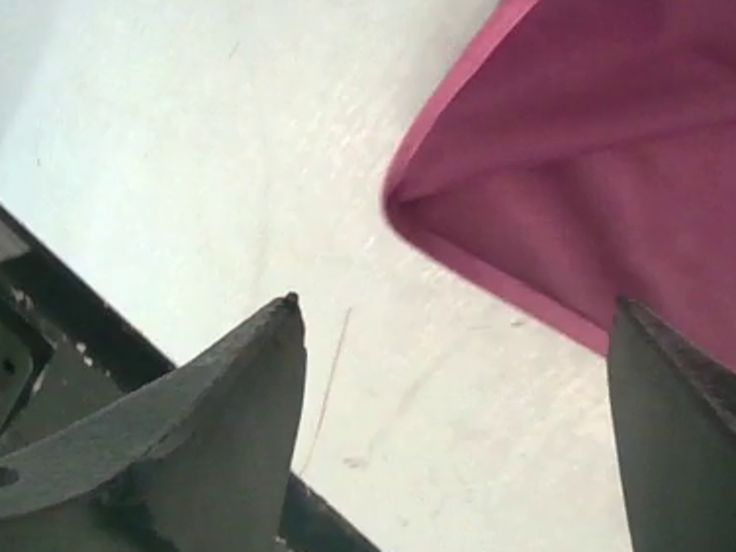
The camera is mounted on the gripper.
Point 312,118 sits 28 cm from the camera.
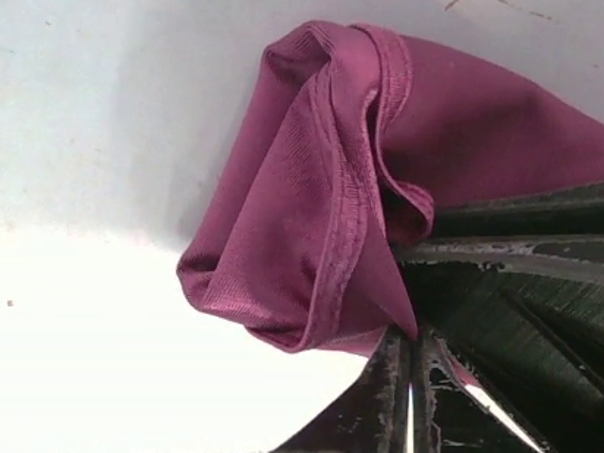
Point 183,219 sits 16 cm from the camera.
